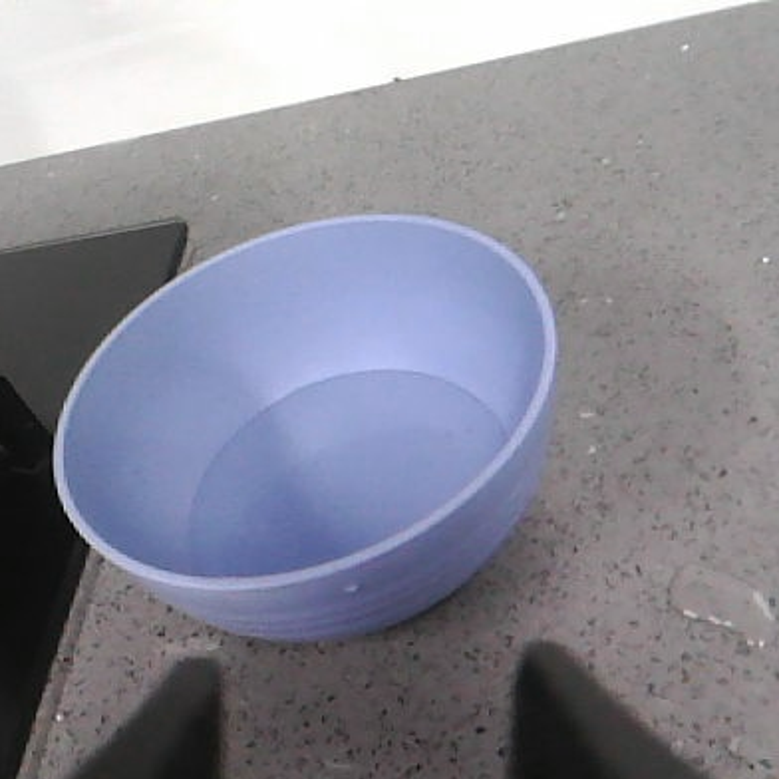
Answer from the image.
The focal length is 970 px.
**Question:** Please report the left/right offset of the light blue ribbed bowl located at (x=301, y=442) from the gripper.
A. left: 2 centimetres B. right: 2 centimetres
**Answer:** A. left: 2 centimetres

**Question:** Going 10 centimetres along the direction the fingers point: short of the light blue ribbed bowl still?
A. Yes B. No
**Answer:** A. Yes

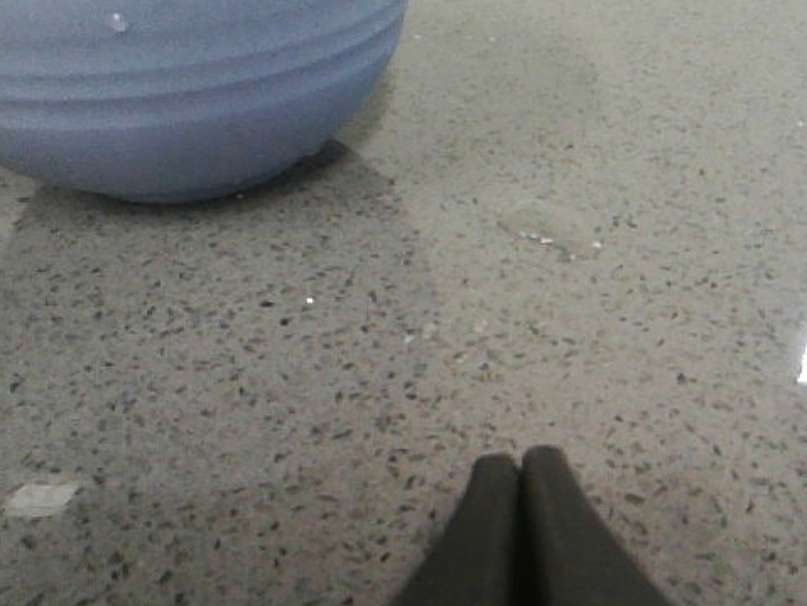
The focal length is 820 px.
**Question:** Please report the left/right offset of the light blue ribbed bowl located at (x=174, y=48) from the gripper.
A. left: 7 centimetres B. right: 7 centimetres
**Answer:** A. left: 7 centimetres

**Question:** Going 20 centimetres along the direction the fingers point: short of the light blue ribbed bowl still?
A. Yes B. No
**Answer:** B. No

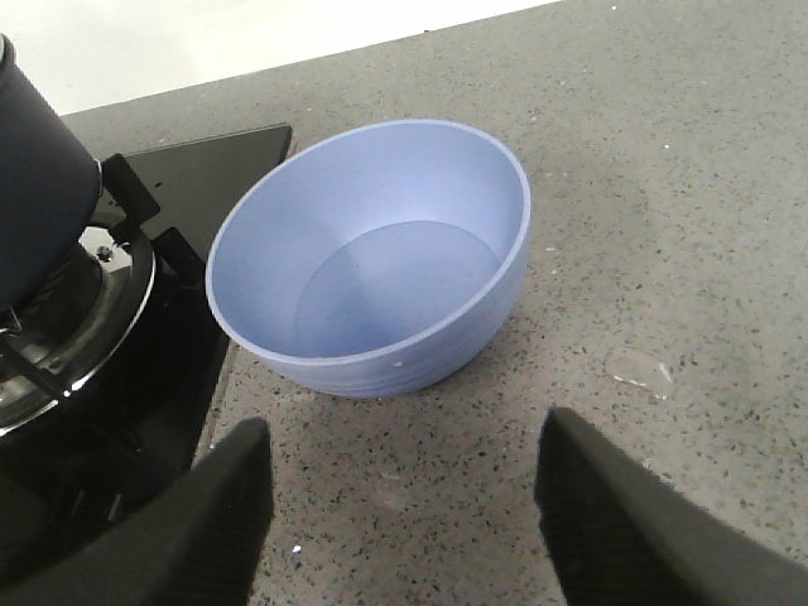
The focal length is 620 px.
**Question:** Please report the left/right offset of the light blue ribbed bowl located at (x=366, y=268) from the gripper.
A. right: 2 centimetres B. left: 2 centimetres
**Answer:** B. left: 2 centimetres

**Question:** Going 10 centimetres along the direction the fingers point: short of the light blue ribbed bowl still?
A. Yes B. No
**Answer:** A. Yes

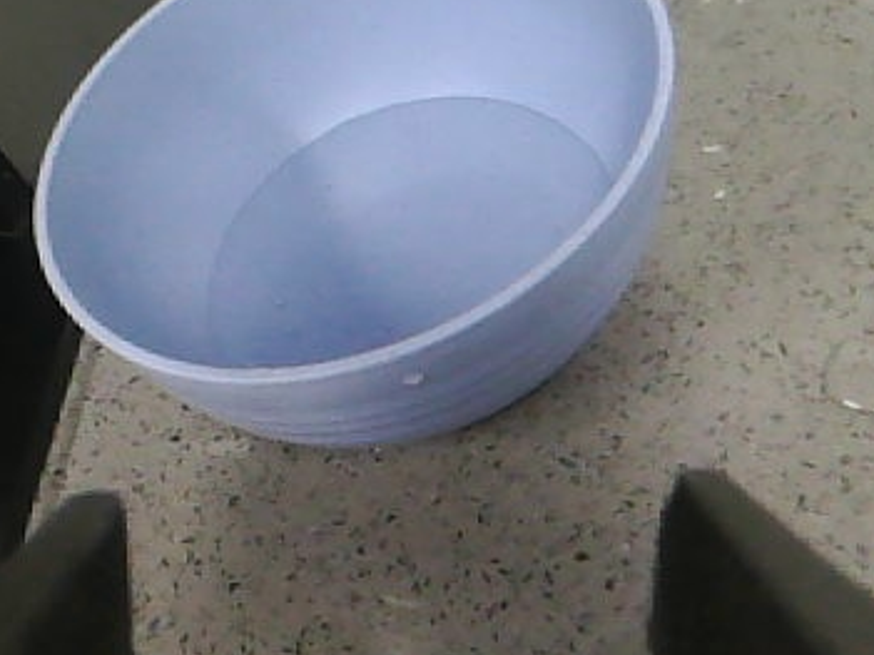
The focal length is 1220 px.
**Question:** Please report the left/right offset of the light blue ribbed bowl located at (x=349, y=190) from the gripper. Round it.
**Answer:** left: 1 centimetre

**Question:** Going 9.9 centimetres along the direction the fingers point: short of the light blue ribbed bowl still?
A. Yes B. No
**Answer:** A. Yes

